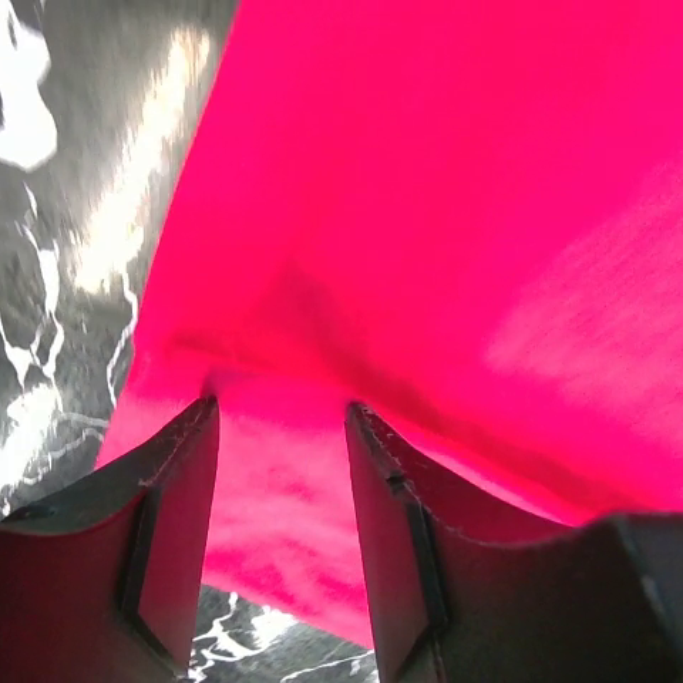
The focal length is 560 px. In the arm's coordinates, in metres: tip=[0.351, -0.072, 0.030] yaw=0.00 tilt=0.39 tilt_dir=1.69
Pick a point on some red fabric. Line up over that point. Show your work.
Red fabric: pixel (456, 214)
Spot straight below the gripper: (284, 401)
Offset right in the image ~ 0.041 m
Offset up in the image ~ 0.052 m
Image right, in the arm's axes = (cos(yaw), sin(yaw)) = (cos(0.00), sin(0.00)) = (1.000, 0.000)
Image up, in the arm's axes = (-sin(yaw), cos(yaw)) = (0.000, 1.000)
Move = offset right * image right + offset up * image up = 0.041 * (1.000, 0.000) + 0.052 * (0.000, 1.000) = (0.041, 0.052) m
Goal = tip + move = (0.351, -0.072) + (0.041, 0.052) = (0.392, -0.020) m
Length of the move = sqrt(0.041**2 + 0.052**2) = 0.066 m
Lined up to begin with (within 0.02 m)? 0.066 >= 0.02, so no
